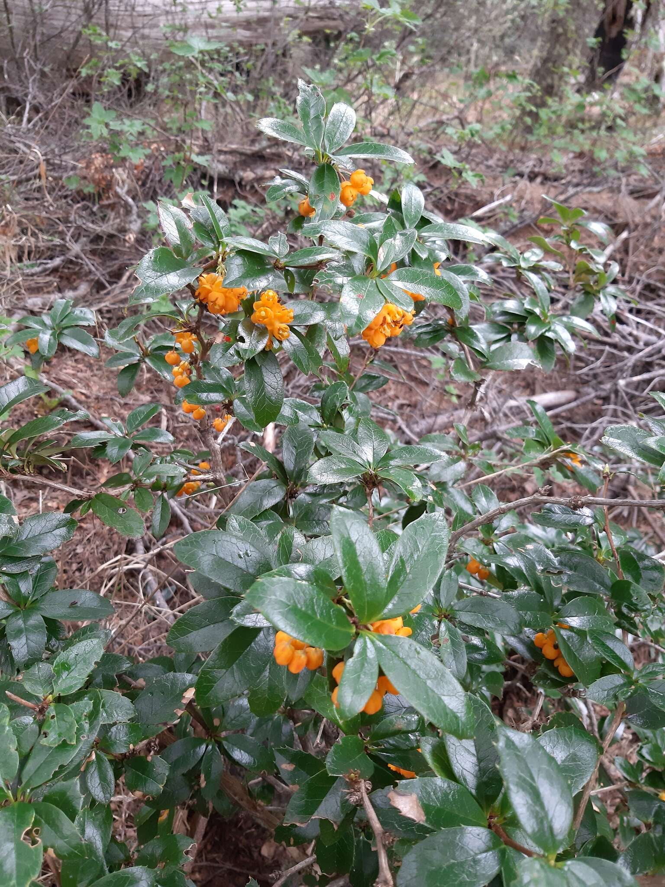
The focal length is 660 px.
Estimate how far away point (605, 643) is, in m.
0.43
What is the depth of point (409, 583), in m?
0.32
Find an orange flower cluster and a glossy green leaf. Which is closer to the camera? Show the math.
Orange flower cluster: pixel (374, 695), depth ≈ 31.6 cm
Glossy green leaf: pixel (536, 789), depth ≈ 28.7 cm
Compare the depths: 28.7 < 31.6
Closer to the camera: glossy green leaf
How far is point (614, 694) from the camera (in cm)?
41.6
